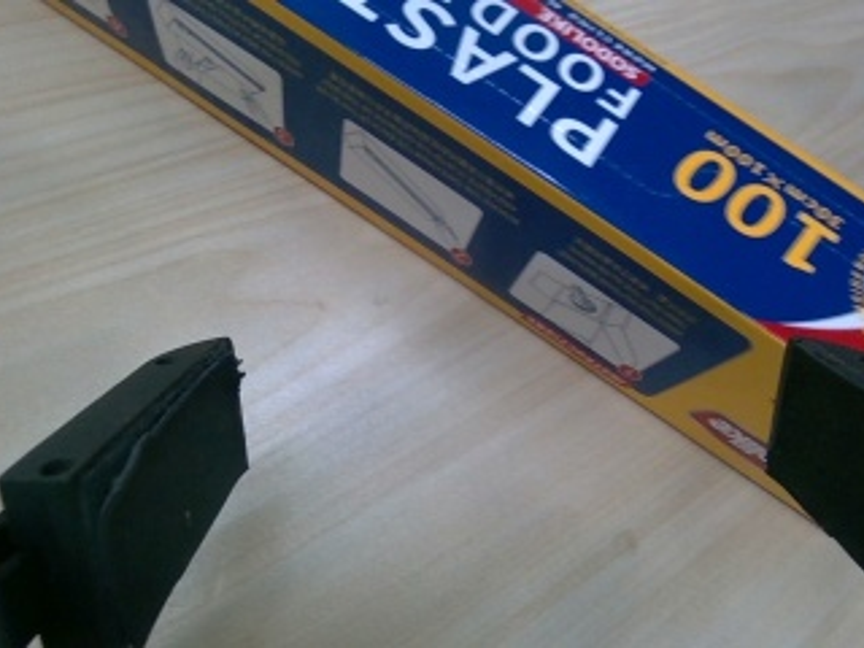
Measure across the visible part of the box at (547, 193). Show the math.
True size ≈ 6.7 cm
Opposite edges: (482, 292), (643, 50)
Apparent size = sqrt((643 - 482)^2 + (292 - 50)^2) = 291 px
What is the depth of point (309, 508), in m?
0.127
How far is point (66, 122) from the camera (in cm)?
14.8
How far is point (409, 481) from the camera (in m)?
0.134
